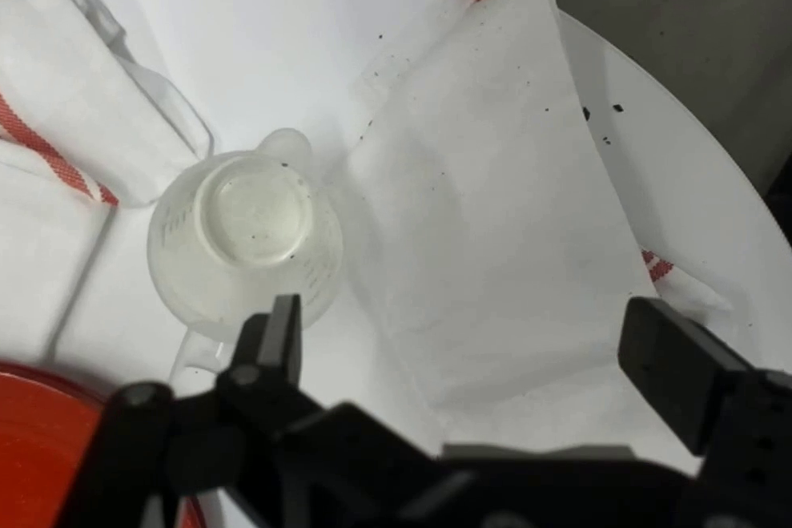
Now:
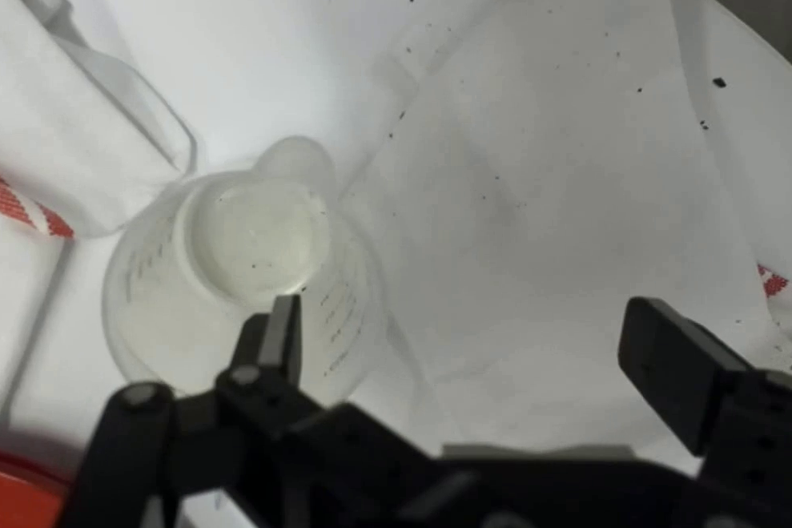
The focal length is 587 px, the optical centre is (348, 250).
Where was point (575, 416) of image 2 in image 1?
[502, 364]
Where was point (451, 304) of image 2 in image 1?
[407, 272]
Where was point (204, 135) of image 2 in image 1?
[220, 132]
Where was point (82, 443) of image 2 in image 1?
[111, 375]
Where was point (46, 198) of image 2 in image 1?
[99, 175]
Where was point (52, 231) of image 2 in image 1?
[103, 199]
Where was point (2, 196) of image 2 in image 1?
[69, 171]
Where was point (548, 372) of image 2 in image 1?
[483, 330]
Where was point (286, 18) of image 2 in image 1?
[285, 47]
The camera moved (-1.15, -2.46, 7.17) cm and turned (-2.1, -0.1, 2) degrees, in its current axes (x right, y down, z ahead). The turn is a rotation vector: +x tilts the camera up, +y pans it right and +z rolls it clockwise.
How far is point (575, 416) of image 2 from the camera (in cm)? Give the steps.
Match in image 1: (502, 364)
Lens distortion: small
Corrected for the turn = (502, 364) rotated by (2.1, 0.1, -2) degrees = (506, 336)
Disparity in y = 336 − 416 = -80 px
Pixels from centre = 336 − 250 = 86 px
Depth = (focal length × move down − pixels from centre × move ahead) ÷ disparity = (587 × (-2.46) − 86 × 7.17) ÷ (-80) = (-1444.02 − 616.62) ÷ (-80) = -2060.64 ÷ (-80) = 25.8 cm
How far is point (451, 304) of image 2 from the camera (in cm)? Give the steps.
Match in image 1: (407, 272)
Lens distortion: small
Corrected for the turn = (407, 272) rotated by (2.1, 0.1, -2) degrees = (408, 248)
Disparity in y = 248 − 304 = -56 px
Pixels from centre = 248 − 250 = -2 px
Depth = (focal length × move down − pixels from centre × move ahead) ÷ disparity = (587 × (-2.46) − (-2) × 7.17) ÷ (-56) = (-1444.02 − (-14.34)) ÷ (-56) = -1429.68 ÷ (-56) = 25.5 cm
